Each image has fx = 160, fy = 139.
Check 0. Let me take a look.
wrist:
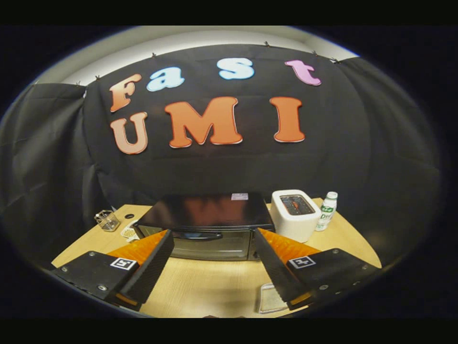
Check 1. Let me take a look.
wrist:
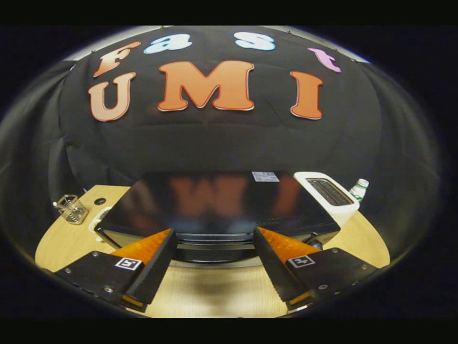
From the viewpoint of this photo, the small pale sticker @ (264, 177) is 12.7in away.
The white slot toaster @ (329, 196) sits 12.6in from the camera.
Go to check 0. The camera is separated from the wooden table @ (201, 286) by 11.4in.
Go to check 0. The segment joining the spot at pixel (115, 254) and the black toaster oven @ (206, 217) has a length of 11.0in.
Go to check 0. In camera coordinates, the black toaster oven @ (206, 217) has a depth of 13.7in.
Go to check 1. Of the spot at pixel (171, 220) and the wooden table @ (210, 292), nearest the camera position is the spot at pixel (171, 220).
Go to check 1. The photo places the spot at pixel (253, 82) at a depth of 20.3in.
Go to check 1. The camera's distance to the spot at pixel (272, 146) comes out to 25.1in.
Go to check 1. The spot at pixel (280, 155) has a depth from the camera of 25.7in.
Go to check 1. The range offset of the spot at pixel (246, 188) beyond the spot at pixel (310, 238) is 4.1in.
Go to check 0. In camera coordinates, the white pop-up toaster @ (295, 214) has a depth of 15.3in.
